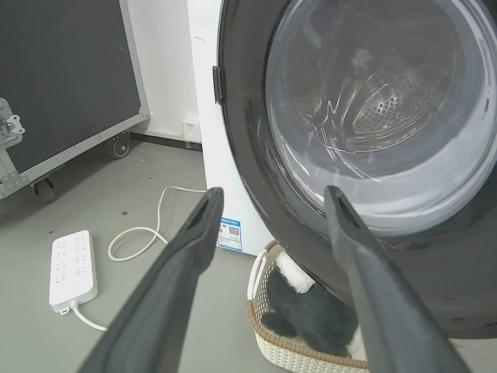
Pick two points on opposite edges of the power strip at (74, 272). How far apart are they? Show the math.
True span ~ 10.9 cm
Edges: (50, 275), (95, 270)
Span in the image = sqrt((95 - 50)**2 + (275 - 270)**2) = 45 px
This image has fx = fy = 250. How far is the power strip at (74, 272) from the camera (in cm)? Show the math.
Depth = focal length * true span / span in the image = 250 * 10.9 / 45 = 60.6 cm
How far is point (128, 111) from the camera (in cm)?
108.6
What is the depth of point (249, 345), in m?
0.51
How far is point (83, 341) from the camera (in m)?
0.51
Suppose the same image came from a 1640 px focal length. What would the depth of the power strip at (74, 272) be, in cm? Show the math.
Depth = focal length * true span / span in the image = 1640 * 10.9 / 45 = 397.2 cm
